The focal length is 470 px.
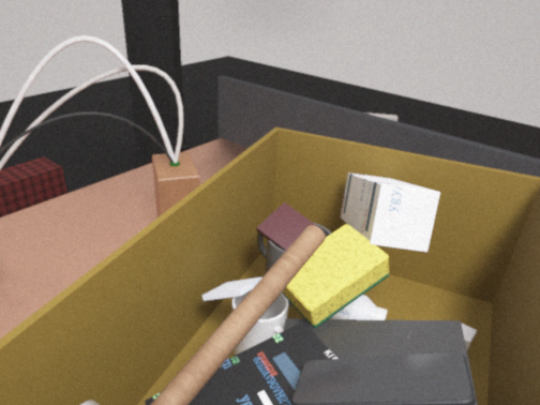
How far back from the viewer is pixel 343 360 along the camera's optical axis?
422 millimetres

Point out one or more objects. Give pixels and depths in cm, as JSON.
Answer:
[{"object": "box", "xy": [389, 211], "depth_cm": 54.3}, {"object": "sponge", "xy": [336, 275], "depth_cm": 52.5}, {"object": "tile", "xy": [231, 288], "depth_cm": 57.5}, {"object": "phone", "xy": [385, 384], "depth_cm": 37.5}]

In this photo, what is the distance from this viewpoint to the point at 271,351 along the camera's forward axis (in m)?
0.476

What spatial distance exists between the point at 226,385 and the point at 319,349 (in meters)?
0.099

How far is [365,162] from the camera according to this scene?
734 mm

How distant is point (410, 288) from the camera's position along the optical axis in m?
0.770

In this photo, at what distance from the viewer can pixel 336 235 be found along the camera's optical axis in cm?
57.0

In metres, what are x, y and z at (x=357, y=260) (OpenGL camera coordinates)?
(0.100, -0.068, -0.534)

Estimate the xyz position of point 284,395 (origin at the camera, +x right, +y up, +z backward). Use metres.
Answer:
(0.013, -0.176, -0.413)

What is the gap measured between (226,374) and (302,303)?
0.112 metres

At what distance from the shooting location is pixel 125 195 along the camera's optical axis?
1.005 metres

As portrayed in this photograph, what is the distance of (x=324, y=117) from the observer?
1.087 metres

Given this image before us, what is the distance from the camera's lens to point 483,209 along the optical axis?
27.27 inches
